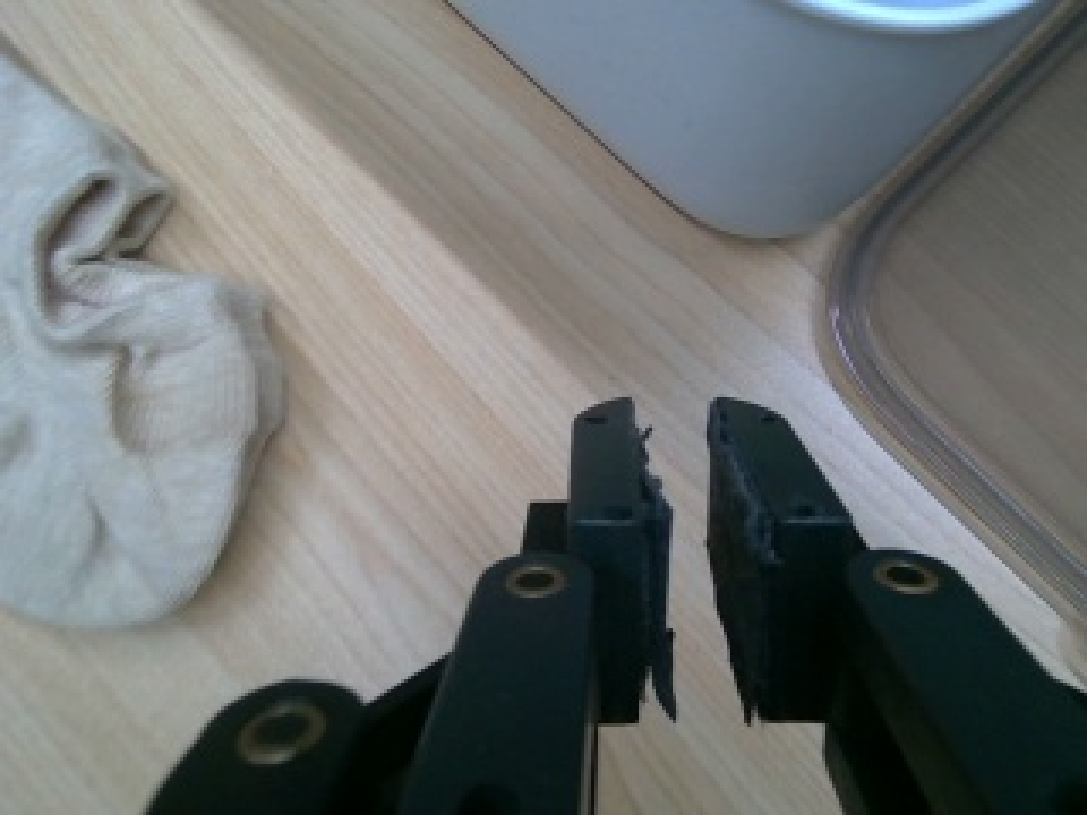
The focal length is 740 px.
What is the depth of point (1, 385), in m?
0.158
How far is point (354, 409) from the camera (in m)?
0.161
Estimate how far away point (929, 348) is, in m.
0.172
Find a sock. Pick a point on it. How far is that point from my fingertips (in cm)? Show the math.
Where the fingertips would meet: pixel (668, 450), depth ~ 11.2 cm
Sock: pixel (52, 409), depth ~ 15.6 cm
Forward = object depth - fingertip depth = 15.6 - 11.2 = 4.4 cm
Right of the fingertips ~ -12.8 cm
Down from the fingertips ~ -0.6 cm
Straight-line distance = sqrt(forward**2 + right**2 + down**2) = sqrt(4.4**2 + (-12.8)**2 + (-0.6)**2) = 13.5 cm
